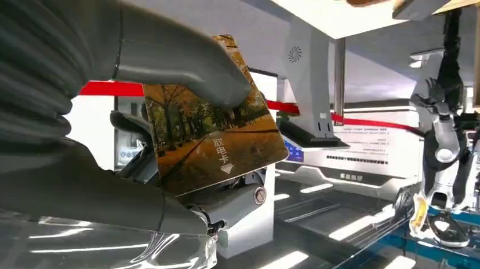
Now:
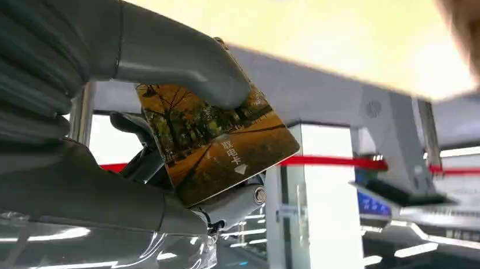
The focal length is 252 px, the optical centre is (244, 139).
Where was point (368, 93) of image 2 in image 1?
[292, 38]
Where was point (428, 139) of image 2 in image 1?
[337, 88]
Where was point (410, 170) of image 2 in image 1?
[316, 115]
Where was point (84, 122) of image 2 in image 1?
out of view
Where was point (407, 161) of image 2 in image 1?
[314, 106]
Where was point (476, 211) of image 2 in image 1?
[363, 158]
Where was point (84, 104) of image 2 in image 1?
out of view
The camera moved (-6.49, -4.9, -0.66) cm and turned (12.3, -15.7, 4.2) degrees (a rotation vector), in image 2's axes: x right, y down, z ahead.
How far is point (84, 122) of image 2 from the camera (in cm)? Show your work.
Same point in image 1: out of view, so can't triangulate
Estimated depth ~ 81.1 cm
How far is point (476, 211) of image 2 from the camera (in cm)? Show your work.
Same point in image 1: (363, 158)
Lens distortion: small
Corrected for the turn = (363, 158) rotated by (-12.3, 15.7, -4.2) degrees = (475, 210)
Shift in x = 475 - 476 = -1 px, too small to triangulate
Estimated depth ~ 590.7 cm
